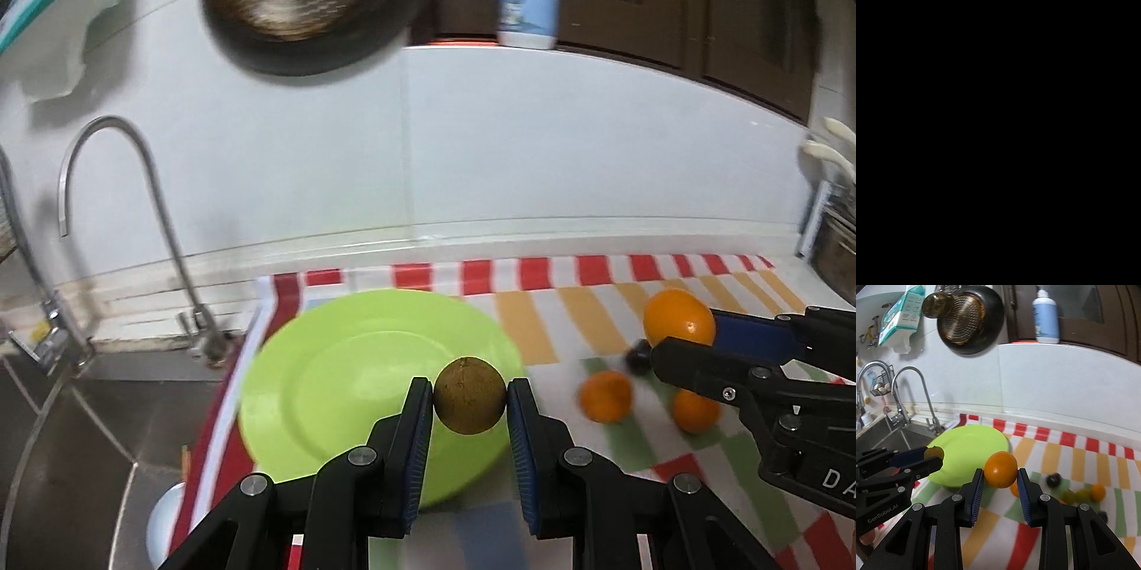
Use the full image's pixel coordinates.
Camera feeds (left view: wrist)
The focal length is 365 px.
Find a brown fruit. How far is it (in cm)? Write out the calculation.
Location: (470, 394)
Edges: (470, 355), (470, 435)
Apparent span = 435 - 355 = 80 px
Physical span ≈ 2.8 cm
Depth = focal length × physical span / apparent span = 365 × 2.8 / 80 = 12.8 cm
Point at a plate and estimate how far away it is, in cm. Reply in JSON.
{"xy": [331, 368], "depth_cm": 28.2}
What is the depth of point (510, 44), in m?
0.302
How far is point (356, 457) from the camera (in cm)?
7.9
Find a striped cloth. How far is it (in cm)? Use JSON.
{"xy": [550, 333], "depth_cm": 33.1}
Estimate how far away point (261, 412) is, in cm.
22.7
